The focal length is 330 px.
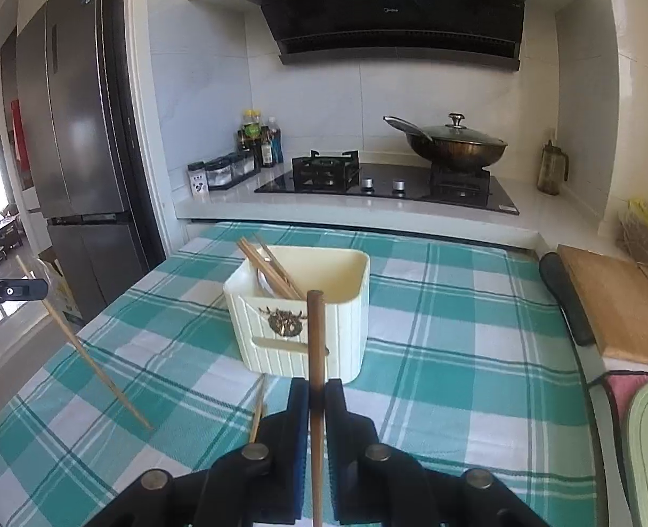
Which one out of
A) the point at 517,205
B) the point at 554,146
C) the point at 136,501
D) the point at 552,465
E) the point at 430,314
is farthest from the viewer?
the point at 554,146

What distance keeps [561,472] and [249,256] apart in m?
0.483

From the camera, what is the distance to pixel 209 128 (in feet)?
3.553

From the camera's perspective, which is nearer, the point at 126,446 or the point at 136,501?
the point at 136,501

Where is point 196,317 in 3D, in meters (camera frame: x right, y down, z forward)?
(-0.221, 0.091, 0.535)

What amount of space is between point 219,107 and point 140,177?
0.440 metres

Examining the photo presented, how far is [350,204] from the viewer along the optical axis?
815mm

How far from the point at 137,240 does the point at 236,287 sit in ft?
2.718

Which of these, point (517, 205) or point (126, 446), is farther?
point (517, 205)

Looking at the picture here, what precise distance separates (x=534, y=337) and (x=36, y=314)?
3379 millimetres

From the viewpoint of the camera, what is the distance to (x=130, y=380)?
1.322 ft

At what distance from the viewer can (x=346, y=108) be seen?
1227 mm

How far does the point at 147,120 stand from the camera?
0.797 m

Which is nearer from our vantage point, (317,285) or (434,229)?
(317,285)

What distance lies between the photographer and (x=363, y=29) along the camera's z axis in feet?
3.040

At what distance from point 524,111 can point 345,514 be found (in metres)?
1.369

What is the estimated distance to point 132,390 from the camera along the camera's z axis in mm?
385

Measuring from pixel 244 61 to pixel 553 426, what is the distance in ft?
5.043

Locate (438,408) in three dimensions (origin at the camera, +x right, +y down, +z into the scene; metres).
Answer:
(0.139, 0.170, 0.348)

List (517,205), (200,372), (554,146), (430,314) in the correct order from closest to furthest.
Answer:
(200,372) < (430,314) < (517,205) < (554,146)

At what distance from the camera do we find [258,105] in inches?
51.92

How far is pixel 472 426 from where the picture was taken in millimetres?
317

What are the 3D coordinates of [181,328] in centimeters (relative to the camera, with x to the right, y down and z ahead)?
(-23.9, 10.5, 50.8)
